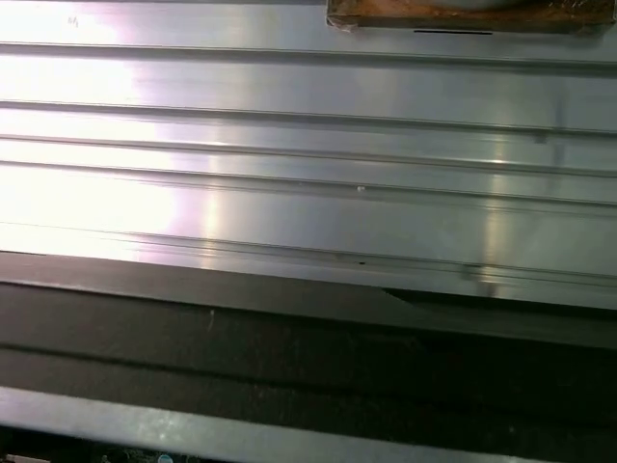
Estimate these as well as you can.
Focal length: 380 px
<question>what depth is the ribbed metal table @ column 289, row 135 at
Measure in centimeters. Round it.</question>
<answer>The camera is 23 centimeters from the ribbed metal table @ column 289, row 135.</answer>
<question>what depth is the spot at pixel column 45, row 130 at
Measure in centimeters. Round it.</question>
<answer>The camera is 24 centimeters from the spot at pixel column 45, row 130.</answer>
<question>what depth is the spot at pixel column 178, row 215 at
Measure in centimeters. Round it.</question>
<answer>The camera is 24 centimeters from the spot at pixel column 178, row 215.</answer>
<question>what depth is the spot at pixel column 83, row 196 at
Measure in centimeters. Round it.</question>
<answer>The camera is 25 centimeters from the spot at pixel column 83, row 196.</answer>
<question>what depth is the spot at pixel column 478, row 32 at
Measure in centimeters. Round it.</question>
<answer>The camera is 22 centimeters from the spot at pixel column 478, row 32.</answer>
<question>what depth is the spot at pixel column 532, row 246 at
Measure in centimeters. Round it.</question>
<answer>The camera is 22 centimeters from the spot at pixel column 532, row 246.</answer>
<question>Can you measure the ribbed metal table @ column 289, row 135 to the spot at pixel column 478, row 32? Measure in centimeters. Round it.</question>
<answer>12 centimeters</answer>
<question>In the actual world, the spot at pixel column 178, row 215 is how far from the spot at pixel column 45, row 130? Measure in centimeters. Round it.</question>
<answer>I'd say 10 centimeters.</answer>
